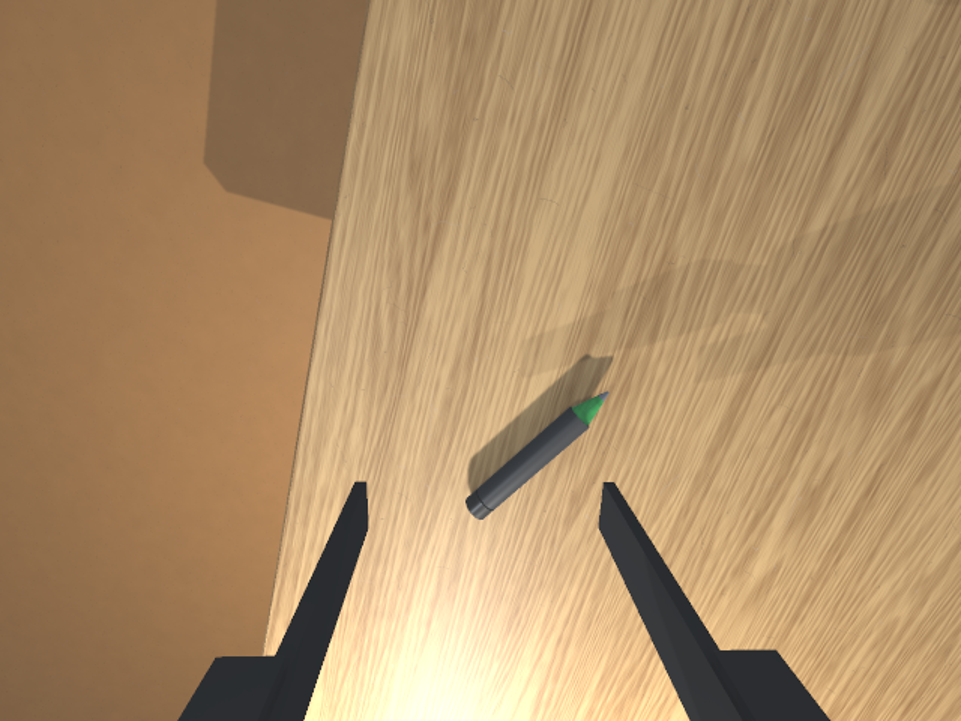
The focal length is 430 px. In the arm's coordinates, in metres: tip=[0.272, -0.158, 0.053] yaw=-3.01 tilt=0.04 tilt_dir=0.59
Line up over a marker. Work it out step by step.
Marker: at (533, 457)
Going straight down, the gripper lands at: (482, 399)
Error right in the image: about 0.033 m
Error up in the image: about -0.032 m
Image right, in the arm's axes = (cos(yaw), sin(yaw)) = (cos(-3.01), sin(-3.01)) = (-0.991, -0.131)
Image up, in the arm's axes = (-sin(yaw), cos(yaw)) = (0.131, -0.991)
Move = error right * image right + error up * image up = 0.033 * (-0.991, -0.131) + (-0.032) * (0.131, -0.991) = (-0.037, 0.027) m
New position = tip + move = (0.272, -0.158) + (-0.037, 0.027) = (0.235, -0.131) m
Length of the move = sqrt((-0.037)^2 + 0.027^2) = 0.046 m
Lined up before the move (within 0.02 m)? 0.046 >= 0.02, so no
